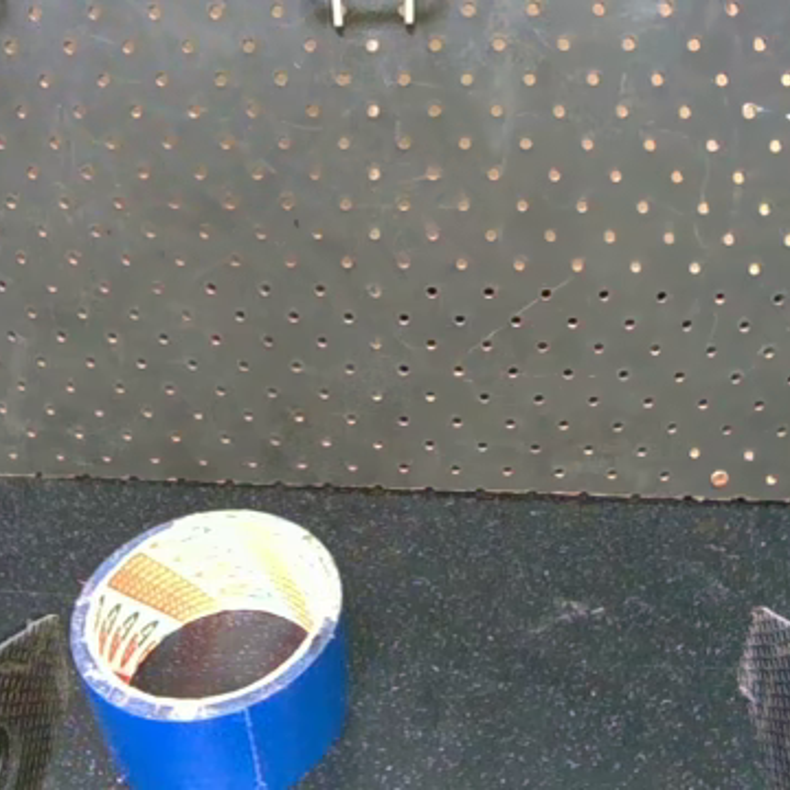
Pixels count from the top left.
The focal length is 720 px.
Prompt: The gripper tips — how far from the tape roll @ <218, 646>? (Unit: cm) A rough figure will do. Spell it out.
Response: twenty-one centimetres

